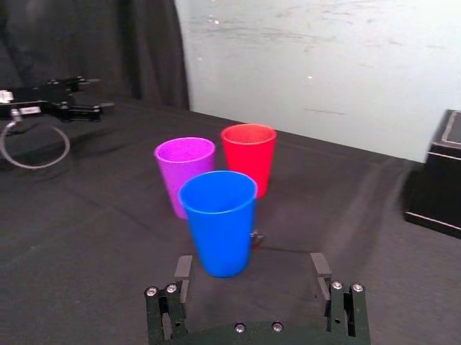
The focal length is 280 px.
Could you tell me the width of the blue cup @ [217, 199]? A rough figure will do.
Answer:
~5 centimeters.
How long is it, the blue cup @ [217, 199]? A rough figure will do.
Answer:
~9 centimeters.
